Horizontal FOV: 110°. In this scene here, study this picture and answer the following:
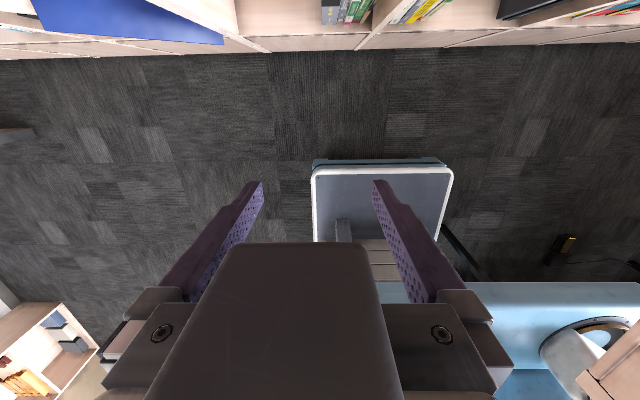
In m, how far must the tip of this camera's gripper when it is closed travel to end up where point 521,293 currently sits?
0.376

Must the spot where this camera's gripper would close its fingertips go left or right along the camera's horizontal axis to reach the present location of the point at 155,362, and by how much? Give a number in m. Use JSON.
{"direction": "left", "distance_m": 0.034}

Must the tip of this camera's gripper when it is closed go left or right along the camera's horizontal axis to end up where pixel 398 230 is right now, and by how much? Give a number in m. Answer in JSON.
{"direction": "right", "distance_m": 0.040}

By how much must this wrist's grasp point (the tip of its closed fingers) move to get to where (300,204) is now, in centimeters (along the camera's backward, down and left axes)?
(-101.9, 3.1, 10.1)

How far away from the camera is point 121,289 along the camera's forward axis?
59.98 inches

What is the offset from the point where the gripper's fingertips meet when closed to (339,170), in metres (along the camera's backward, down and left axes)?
(-0.696, -0.106, -0.077)

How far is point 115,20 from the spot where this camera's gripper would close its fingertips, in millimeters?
527

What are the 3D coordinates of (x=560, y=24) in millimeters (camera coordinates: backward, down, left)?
(-515, -401, -550)

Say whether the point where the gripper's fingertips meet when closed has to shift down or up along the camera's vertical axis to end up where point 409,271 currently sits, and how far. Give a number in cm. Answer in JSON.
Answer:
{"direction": "down", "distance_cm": 3.6}

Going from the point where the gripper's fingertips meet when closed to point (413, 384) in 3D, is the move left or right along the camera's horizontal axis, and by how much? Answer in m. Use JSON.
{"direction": "right", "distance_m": 0.021}

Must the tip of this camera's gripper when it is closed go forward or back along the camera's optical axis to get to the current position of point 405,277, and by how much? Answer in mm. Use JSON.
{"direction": "back", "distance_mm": 71}

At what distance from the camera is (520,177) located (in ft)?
3.587

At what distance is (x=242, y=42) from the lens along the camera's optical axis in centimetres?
62.8

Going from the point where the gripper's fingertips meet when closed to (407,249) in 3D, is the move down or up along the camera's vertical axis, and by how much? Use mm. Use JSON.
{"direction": "down", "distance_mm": 28}

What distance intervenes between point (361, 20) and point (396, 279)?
2.513ft

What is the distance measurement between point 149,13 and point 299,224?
0.978 meters

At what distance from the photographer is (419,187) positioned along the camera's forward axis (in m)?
0.887

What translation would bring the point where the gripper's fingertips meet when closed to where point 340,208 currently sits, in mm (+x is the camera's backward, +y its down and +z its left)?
(-771, 43, -88)

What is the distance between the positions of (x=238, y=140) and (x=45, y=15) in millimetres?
690

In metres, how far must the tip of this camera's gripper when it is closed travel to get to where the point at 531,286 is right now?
0.399
